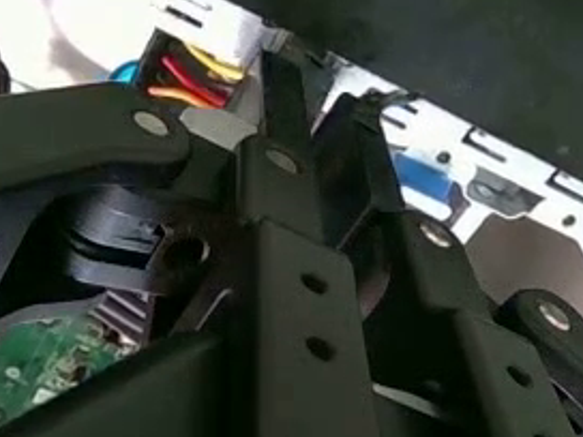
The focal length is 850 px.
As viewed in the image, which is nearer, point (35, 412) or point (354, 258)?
point (35, 412)

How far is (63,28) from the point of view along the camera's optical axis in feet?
1.108

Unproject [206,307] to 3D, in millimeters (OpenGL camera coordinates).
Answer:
(-10, -10, -99)

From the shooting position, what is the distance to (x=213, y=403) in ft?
0.259

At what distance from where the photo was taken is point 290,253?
0.094 m

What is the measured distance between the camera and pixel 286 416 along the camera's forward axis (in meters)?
0.072

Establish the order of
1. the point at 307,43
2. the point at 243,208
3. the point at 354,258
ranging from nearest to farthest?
the point at 243,208 < the point at 354,258 < the point at 307,43

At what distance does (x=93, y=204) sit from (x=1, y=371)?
0.344 metres

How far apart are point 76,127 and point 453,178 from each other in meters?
0.115

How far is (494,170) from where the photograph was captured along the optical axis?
184 mm

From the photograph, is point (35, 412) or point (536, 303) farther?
point (536, 303)

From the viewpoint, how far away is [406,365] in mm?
108

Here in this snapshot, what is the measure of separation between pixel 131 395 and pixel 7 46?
0.299 metres

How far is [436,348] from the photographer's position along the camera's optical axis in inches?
4.05

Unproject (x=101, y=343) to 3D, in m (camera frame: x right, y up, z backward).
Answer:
(-0.092, -0.060, -0.408)

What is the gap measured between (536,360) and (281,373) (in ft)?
0.125

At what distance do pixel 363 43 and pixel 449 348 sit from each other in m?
0.078

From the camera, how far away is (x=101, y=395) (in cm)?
7.4

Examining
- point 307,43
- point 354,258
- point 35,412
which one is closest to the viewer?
point 35,412

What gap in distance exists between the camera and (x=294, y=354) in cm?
8.0

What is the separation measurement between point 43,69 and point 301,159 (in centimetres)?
25.4

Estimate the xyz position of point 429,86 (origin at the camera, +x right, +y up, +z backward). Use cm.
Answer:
(2.7, 2.6, -16.7)
